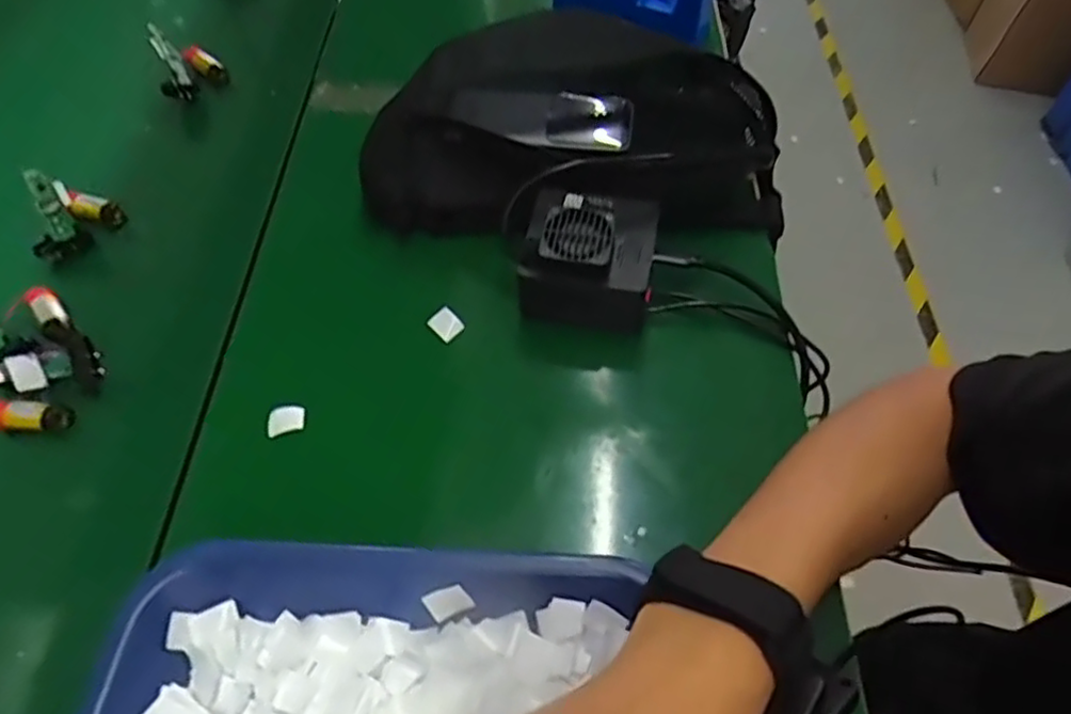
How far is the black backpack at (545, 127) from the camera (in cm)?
47.9
